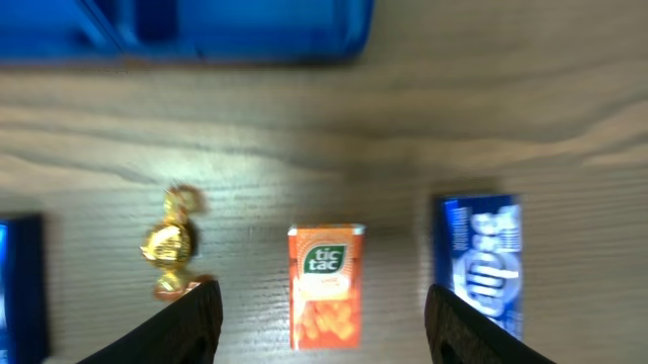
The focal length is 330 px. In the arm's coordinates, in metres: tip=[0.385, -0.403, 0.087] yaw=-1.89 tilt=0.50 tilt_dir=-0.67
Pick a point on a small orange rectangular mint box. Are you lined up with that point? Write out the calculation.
Small orange rectangular mint box: pixel (324, 285)
Spot straight below the gripper: (300, 252)
Offset right in the picture ≈ 0.013 m
Offset up in the picture ≈ -0.018 m
Picture right, in the arm's axes = (cos(yaw), sin(yaw)) = (cos(-1.89), sin(-1.89)) = (-0.314, -0.949)
Picture up, in the arm's axes = (-sin(yaw), cos(yaw)) = (0.949, -0.314)
Move = offset right * picture right + offset up * picture up = 0.013 * (-0.314, -0.949) + (-0.018) * (0.949, -0.314) = (-0.021, -0.007) m
Target = tip + move = (0.385, -0.403) + (-0.021, -0.007) = (0.364, -0.410) m
Distance to move = sqrt((-0.021)^2 + (-0.007)^2) = 0.022 m
Lined up (within 0.02 m)? 0.022 >= 0.02, so no
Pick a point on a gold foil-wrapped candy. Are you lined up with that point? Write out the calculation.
Gold foil-wrapped candy: pixel (168, 243)
Spot straight below the gripper: (300, 252)
Offset right in the picture ≈ -0.068 m
Offset up in the picture ≈ 0.002 m
Picture right, in the arm's axes = (cos(yaw), sin(yaw)) = (cos(-1.89), sin(-1.89)) = (-0.314, -0.949)
Picture up, in the arm's axes = (-sin(yaw), cos(yaw)) = (0.949, -0.314)
Move = offset right * picture right + offset up * picture up = -0.068 * (-0.314, -0.949) + 0.002 * (0.949, -0.314) = (0.023, 0.064) m
Target = tip + move = (0.385, -0.403) + (0.023, 0.064) = (0.408, -0.339) m
Distance to move = sqrt(0.023^2 + 0.064^2) = 0.068 m
Lined up (within 0.02 m)? 0.068 >= 0.02, so no
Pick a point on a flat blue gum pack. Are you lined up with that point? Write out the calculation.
Flat blue gum pack: pixel (481, 260)
Spot straight below the gripper: (300, 252)
Offset right in the picture ≈ 0.093 m
Offset up in the picture ≈ -0.003 m
Picture right, in the arm's axes = (cos(yaw), sin(yaw)) = (cos(-1.89), sin(-1.89)) = (-0.314, -0.949)
Picture up, in the arm's axes = (-sin(yaw), cos(yaw)) = (0.949, -0.314)
Move = offset right * picture right + offset up * picture up = 0.093 * (-0.314, -0.949) + (-0.003) * (0.949, -0.314) = (-0.032, -0.087) m
Target = tip + move = (0.385, -0.403) + (-0.032, -0.087) = (0.353, -0.490) m
Distance to move = sqrt((-0.032)^2 + (-0.087)^2) = 0.093 m
Lined up (within 0.02 m)? 0.093 >= 0.02, so no
